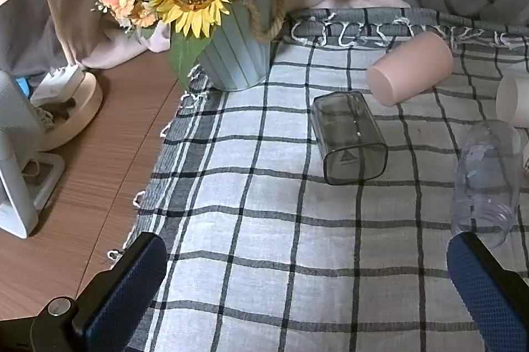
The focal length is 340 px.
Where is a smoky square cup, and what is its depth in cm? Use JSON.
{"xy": [348, 137], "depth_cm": 40.8}
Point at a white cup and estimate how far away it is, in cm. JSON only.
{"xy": [523, 101], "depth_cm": 35.5}
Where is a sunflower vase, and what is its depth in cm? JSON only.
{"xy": [234, 50], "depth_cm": 43.0}
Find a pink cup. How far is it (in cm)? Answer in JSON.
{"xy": [409, 69], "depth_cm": 41.2}
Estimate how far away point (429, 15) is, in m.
0.524
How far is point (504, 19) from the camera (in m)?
0.486
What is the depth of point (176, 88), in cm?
52.3
